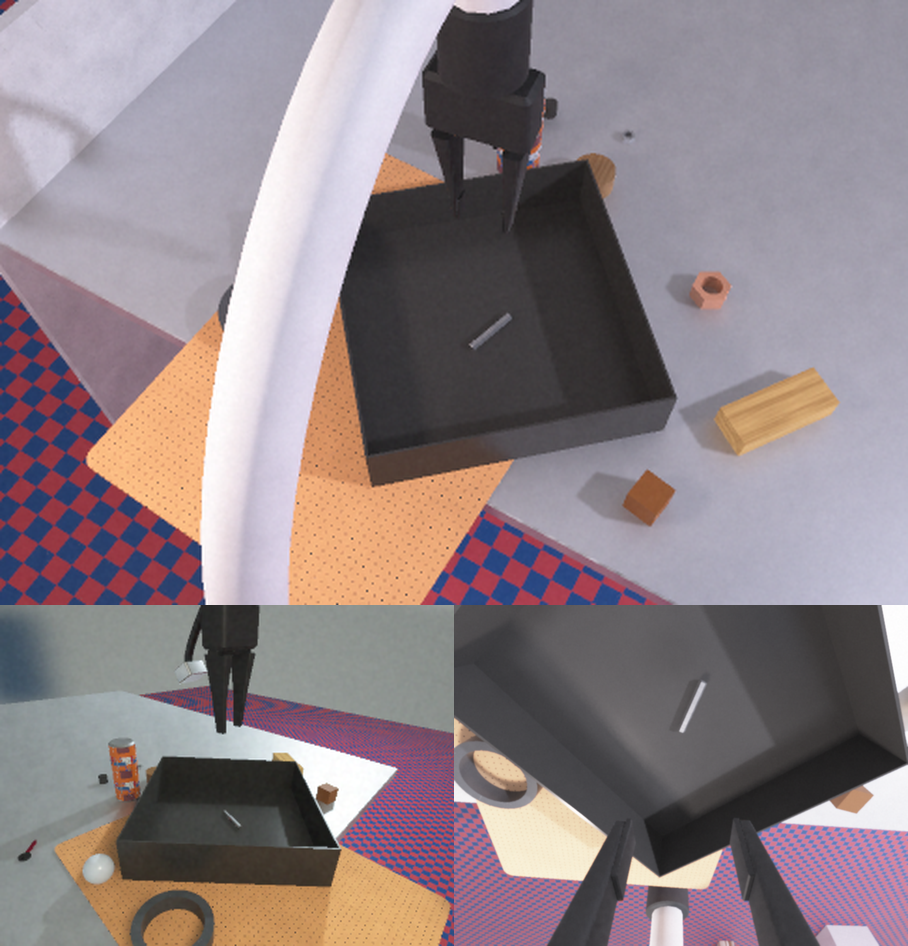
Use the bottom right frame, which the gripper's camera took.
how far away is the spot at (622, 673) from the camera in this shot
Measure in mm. 246 mm
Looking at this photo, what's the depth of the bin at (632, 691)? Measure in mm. 256 mm
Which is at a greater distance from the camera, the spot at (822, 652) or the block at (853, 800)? the block at (853, 800)
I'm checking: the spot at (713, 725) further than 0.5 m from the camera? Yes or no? no
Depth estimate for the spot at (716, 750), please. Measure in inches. 11.7 in
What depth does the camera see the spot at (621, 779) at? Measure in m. 0.318 m
